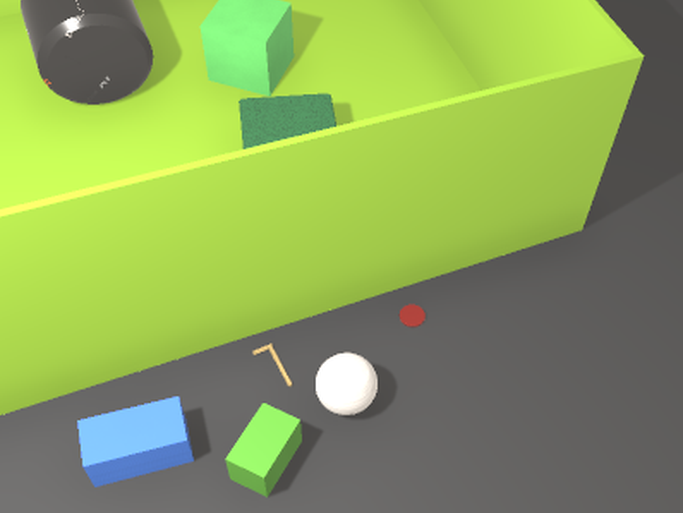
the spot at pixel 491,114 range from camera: 51.1 cm
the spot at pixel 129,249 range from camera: 48.8 cm
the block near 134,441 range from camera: 51.6 cm
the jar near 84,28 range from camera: 66.7 cm
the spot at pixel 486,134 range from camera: 52.4 cm
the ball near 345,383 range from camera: 53.0 cm
